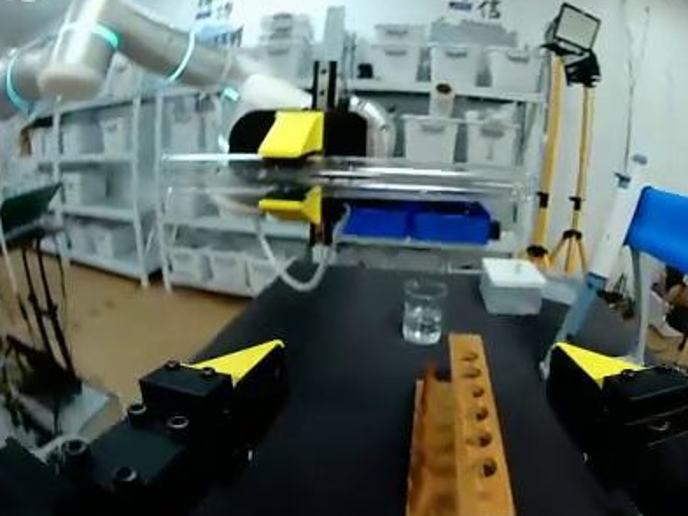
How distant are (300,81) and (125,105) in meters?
1.869

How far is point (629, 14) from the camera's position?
1640 mm

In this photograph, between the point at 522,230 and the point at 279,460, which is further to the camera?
the point at 522,230

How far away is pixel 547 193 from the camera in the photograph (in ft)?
5.375

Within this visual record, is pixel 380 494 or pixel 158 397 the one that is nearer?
pixel 158 397

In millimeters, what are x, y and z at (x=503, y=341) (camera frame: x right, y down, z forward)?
(240, 135, 524)

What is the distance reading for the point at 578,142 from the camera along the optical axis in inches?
79.49

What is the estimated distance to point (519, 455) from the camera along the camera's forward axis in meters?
0.304

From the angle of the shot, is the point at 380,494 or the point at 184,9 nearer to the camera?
the point at 380,494

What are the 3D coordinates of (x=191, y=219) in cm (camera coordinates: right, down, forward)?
(-98.6, -22.0, 222.3)

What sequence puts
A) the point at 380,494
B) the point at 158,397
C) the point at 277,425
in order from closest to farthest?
the point at 158,397 → the point at 380,494 → the point at 277,425

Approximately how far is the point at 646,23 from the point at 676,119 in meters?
0.801

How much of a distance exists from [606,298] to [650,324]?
433mm

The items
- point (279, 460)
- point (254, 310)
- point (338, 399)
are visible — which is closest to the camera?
point (279, 460)

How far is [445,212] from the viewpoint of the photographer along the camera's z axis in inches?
86.12

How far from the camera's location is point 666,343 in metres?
1.587

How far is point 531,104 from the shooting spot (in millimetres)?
1879

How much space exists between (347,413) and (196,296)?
2255mm

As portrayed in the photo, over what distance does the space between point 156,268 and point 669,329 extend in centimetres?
361.6

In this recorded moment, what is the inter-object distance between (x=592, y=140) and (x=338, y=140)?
2528mm

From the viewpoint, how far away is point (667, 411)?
54 mm

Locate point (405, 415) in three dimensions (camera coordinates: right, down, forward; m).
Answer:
(0.061, 0.179, 0.386)

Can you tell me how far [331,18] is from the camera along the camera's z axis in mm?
1688
